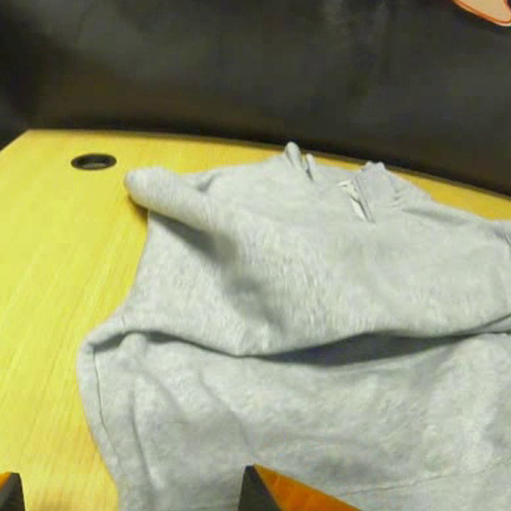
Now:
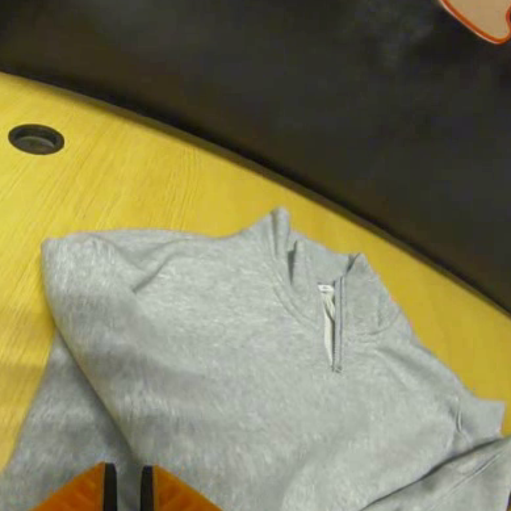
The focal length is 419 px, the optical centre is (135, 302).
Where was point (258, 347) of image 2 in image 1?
[304, 220]
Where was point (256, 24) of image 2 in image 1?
[209, 30]
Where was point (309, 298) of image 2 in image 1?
[330, 189]
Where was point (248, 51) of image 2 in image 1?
[214, 51]
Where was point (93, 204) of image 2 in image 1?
hidden
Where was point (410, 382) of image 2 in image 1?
[446, 228]
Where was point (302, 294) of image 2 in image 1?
[323, 187]
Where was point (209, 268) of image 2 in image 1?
[248, 185]
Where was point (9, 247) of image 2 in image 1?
[103, 206]
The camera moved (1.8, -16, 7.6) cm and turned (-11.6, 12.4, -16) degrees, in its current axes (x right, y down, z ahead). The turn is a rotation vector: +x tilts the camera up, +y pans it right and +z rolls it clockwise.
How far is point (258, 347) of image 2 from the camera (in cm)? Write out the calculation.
Match in image 1: (304, 220)
Lens distortion: too large to triangulate
Estimated depth ≈ 29.2 cm
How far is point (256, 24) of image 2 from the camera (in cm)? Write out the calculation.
Match in image 1: (209, 30)
Lens distortion: too large to triangulate
Estimated depth ≈ 28.2 cm
